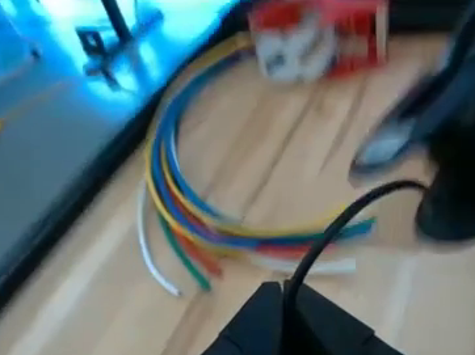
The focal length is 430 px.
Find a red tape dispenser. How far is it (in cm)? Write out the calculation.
Position in the image: (318, 33)
Edge pixels: (255, 40), (386, 38)
Span in pixels = √((386 - 255)² + (40 - 38)²) = 131 px
Actual span ≈ 12.5 cm
Distance from the camera = focal length · actual span / span in pixels = 430 · 12.5 / 131 = 41.0 cm
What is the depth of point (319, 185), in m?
0.33
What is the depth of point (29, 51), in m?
3.13
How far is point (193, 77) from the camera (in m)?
0.46
